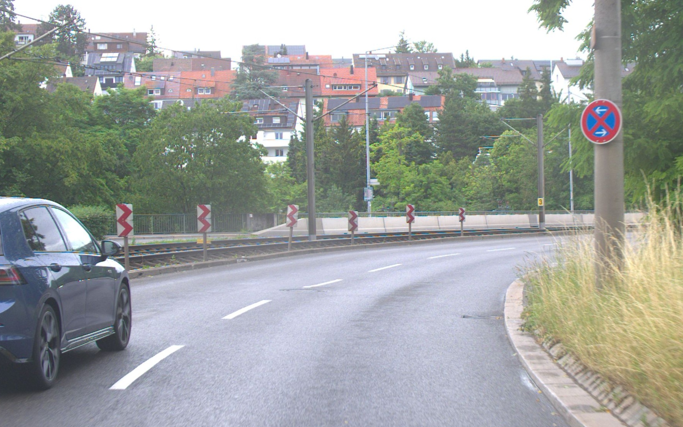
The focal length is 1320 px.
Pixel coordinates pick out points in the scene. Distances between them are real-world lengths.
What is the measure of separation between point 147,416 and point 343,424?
1.34 m

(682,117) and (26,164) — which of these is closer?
(682,117)

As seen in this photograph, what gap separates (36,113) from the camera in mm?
60695

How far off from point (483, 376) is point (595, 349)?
140 centimetres

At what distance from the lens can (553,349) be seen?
41.5ft

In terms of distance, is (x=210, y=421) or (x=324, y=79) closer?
(x=210, y=421)

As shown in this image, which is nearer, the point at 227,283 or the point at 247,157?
the point at 227,283

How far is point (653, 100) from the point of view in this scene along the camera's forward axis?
25445 mm

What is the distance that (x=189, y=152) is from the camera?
67.0 m

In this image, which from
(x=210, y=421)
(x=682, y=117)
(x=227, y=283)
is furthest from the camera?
(x=682, y=117)

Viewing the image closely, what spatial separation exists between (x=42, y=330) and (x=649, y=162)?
63.4 ft

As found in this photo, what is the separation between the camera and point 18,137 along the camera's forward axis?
182 feet

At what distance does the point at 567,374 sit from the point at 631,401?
2.14m

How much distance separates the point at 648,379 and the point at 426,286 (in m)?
14.8

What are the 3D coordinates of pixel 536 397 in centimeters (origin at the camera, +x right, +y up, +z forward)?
(146, -136, 989)

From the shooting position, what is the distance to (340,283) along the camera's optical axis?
77.8 feet

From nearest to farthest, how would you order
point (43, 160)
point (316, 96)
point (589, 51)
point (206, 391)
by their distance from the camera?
point (206, 391) < point (589, 51) < point (316, 96) < point (43, 160)

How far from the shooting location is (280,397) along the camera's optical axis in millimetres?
9822

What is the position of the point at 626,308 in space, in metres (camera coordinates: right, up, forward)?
(2.37, -0.78, 11.00)

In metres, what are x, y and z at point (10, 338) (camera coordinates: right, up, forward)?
(-2.23, -0.84, 8.89)

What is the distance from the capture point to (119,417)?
882 centimetres

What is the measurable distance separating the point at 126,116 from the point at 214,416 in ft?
227

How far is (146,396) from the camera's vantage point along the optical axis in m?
9.72
